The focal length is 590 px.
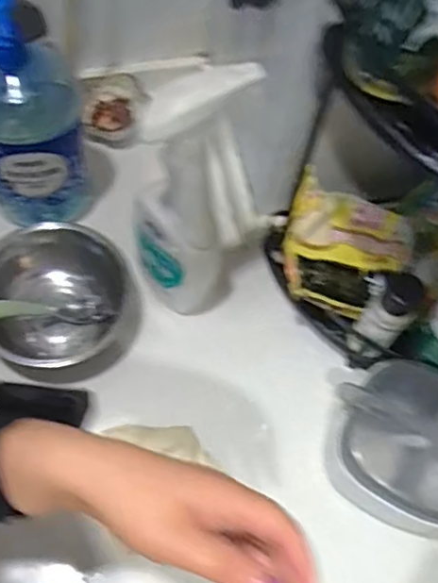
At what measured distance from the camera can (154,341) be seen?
0.642 meters

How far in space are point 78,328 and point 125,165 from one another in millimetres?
217

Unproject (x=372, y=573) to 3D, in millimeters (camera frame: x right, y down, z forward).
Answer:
(144, 267, 550)

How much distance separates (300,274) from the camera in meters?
0.602

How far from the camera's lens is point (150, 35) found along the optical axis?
38.10 inches

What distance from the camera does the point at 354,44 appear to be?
0.445 metres

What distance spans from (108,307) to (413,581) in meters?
0.414

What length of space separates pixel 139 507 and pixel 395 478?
32.8 cm

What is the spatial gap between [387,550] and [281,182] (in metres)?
0.381

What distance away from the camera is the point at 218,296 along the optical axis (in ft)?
2.242

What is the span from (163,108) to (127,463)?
0.265 m

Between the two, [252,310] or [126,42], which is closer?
[252,310]

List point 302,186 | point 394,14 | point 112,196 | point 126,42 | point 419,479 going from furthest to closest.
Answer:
point 126,42
point 112,196
point 302,186
point 419,479
point 394,14

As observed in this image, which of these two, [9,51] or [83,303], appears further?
[83,303]

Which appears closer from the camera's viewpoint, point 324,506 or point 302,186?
point 324,506

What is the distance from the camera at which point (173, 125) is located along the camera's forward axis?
1.462ft

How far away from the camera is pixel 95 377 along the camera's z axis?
0.616 metres

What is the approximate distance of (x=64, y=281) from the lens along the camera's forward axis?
663mm

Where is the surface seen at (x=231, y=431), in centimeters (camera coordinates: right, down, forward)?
(1.2, 14.5, 60.1)

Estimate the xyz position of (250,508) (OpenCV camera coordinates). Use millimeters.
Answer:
(16, 114, 302)

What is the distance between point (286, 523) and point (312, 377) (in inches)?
13.48

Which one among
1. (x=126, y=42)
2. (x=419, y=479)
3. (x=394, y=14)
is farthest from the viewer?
(x=126, y=42)

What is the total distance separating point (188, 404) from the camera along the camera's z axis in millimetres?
615
